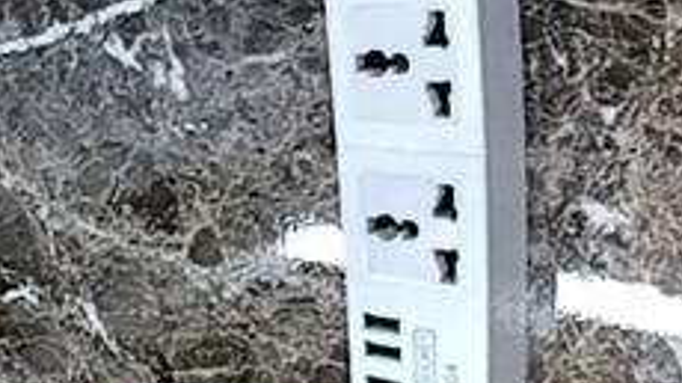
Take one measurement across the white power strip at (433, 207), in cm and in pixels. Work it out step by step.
Real span ~ 5.5 cm
Endpoints: (343, 214), (523, 202)
Span in the image = sqrt((523 - 343)**2 + (214 - 202)**2) = 180 px
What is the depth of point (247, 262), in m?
0.377
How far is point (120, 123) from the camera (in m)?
0.401
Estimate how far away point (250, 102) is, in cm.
35.8
